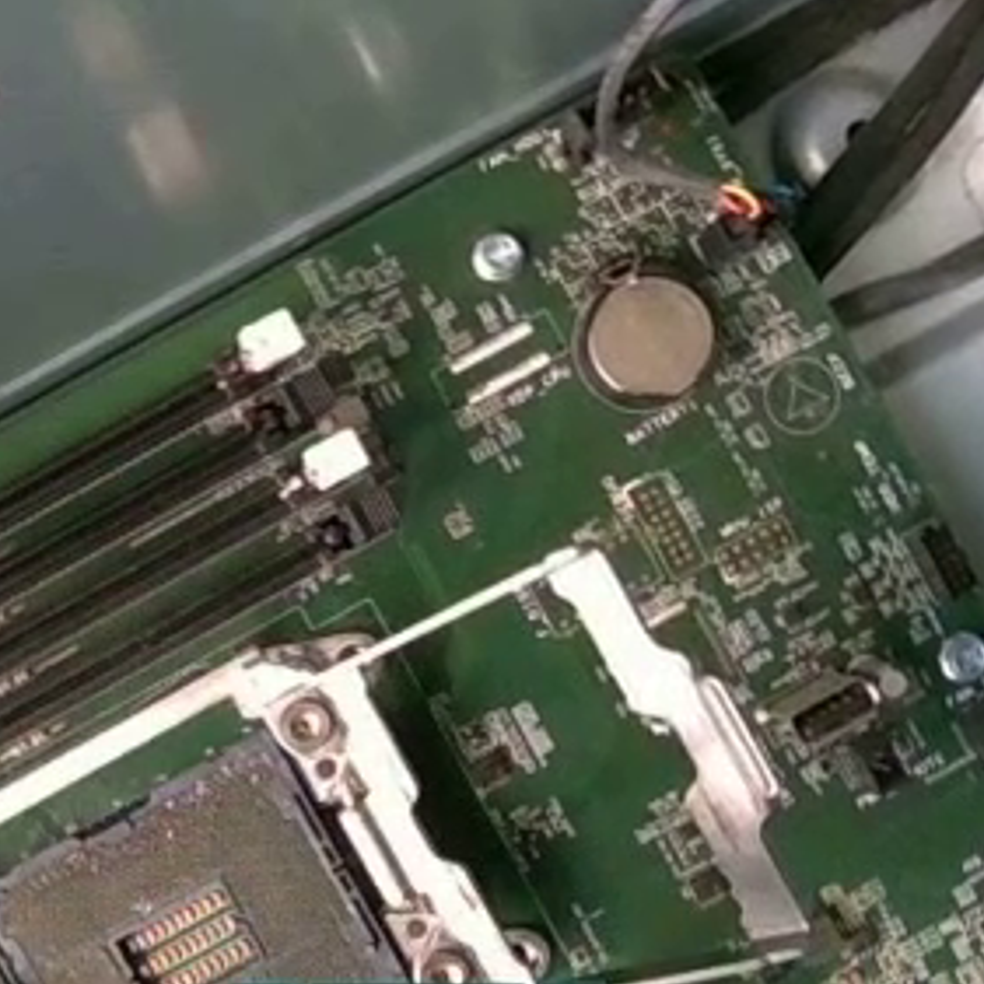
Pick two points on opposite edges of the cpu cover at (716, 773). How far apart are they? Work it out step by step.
True span: about 7.2 cm
Edge pixels: (593, 555), (807, 933)
Apparent span = sqrt((807 - 593)^2 + (933 - 555)^2) = 434 px
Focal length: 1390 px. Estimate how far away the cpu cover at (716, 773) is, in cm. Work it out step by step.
Distance from the camera = focal length * true span / apparent span = 1390 * 7.2 / 434 = 23.1 cm
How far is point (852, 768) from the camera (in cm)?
22.7
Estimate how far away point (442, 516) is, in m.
0.23
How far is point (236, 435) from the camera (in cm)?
22.3
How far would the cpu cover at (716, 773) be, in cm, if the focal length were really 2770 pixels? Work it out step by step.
Distance from the camera = focal length * true span / apparent span = 2770 * 7.2 / 434 = 46.0 cm
